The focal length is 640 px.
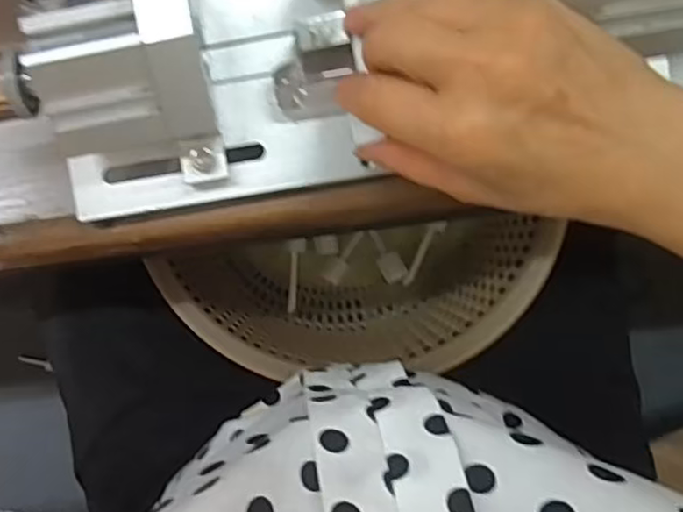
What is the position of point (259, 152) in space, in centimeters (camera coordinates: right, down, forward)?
(-4.0, -4.8, 29.6)

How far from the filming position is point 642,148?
0.22 m

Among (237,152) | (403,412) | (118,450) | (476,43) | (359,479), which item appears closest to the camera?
(476,43)

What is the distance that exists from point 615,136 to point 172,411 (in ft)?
1.07

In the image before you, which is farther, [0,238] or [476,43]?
[0,238]

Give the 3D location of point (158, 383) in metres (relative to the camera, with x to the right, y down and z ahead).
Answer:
(-0.128, 0.087, 0.432)

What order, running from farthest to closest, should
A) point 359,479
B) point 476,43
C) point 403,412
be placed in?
point 403,412 → point 359,479 → point 476,43

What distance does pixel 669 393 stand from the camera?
3.087 ft

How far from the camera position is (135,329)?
432 millimetres

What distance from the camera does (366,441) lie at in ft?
0.82

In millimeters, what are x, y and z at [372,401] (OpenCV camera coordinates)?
(10, 58, 269)

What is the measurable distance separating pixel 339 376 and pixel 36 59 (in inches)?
7.95

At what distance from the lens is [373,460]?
0.24 m

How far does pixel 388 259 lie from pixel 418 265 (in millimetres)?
29

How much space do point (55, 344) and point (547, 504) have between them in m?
0.35

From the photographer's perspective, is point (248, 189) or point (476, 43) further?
point (248, 189)

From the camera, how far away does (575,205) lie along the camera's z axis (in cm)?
23.6

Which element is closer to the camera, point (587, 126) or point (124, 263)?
point (587, 126)

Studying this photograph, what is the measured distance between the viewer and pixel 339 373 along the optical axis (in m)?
0.33

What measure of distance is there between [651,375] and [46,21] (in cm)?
91.9

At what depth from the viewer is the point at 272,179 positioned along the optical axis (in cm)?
29.8

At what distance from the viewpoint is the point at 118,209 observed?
292 millimetres

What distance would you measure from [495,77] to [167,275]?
0.32m
